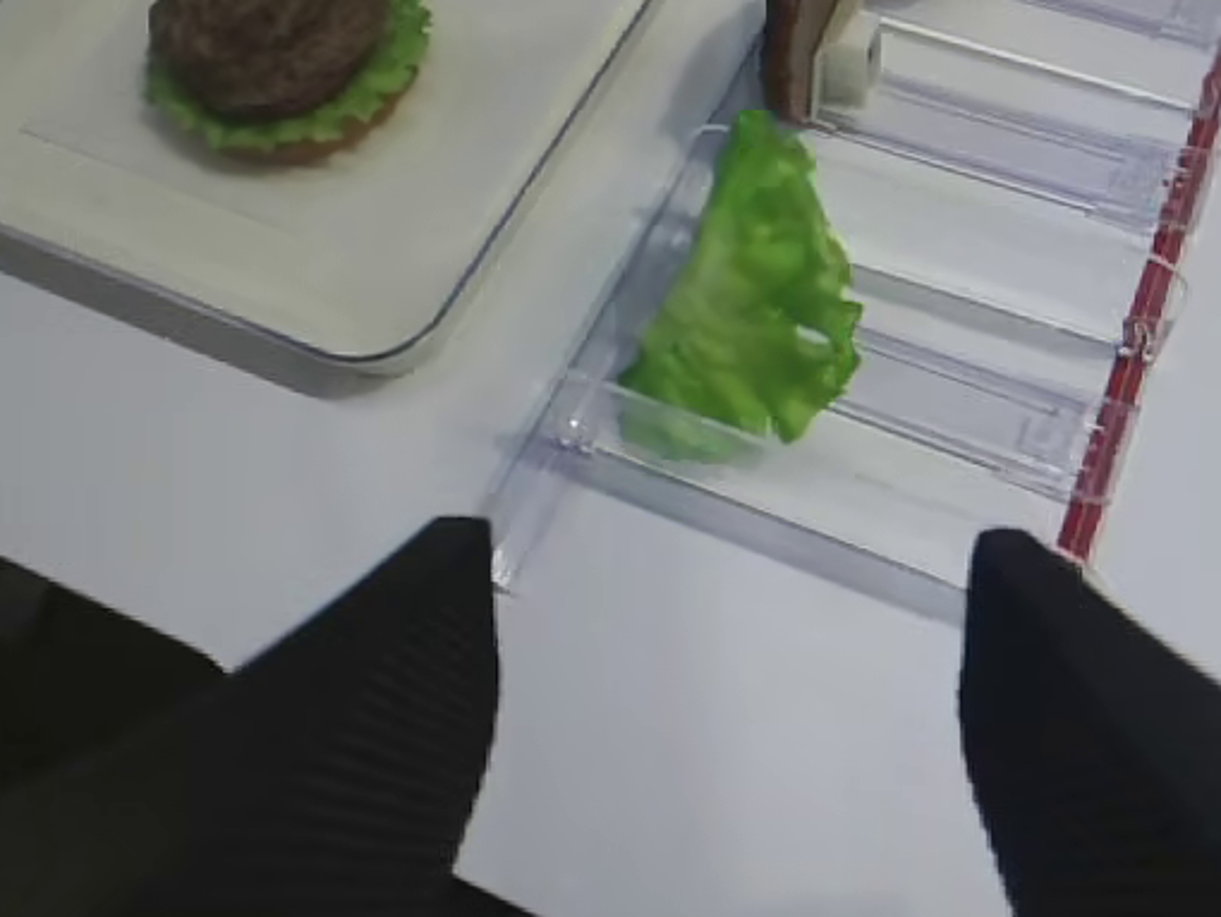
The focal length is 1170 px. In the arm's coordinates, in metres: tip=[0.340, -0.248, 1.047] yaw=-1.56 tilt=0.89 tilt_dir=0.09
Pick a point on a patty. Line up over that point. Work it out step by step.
Patty: pixel (274, 17)
Going straight down, the gripper lands at: (813, 845)
Gap right in the image ≈ -0.196 m
Gap up in the image ≈ 0.287 m
Image right, in the arm's axes = (cos(yaw), sin(yaw)) = (cos(-1.56), sin(-1.56)) = (0.011, -1.000)
Image up, in the arm's axes = (-sin(yaw), cos(yaw)) = (1.000, 0.011)
Move = gap right × image right + gap up × image up = -0.196 × (0.011, -1.000) + 0.287 × (1.000, 0.011) = (0.285, 0.199) m
Goal = tip + move = (0.340, -0.248) + (0.285, 0.199) = (0.625, -0.049) m
Length of the move = √(0.285² + 0.199²) = 0.348 m
Lined up already (within 0.02 m)? 0.348 ≥ 0.02, so no
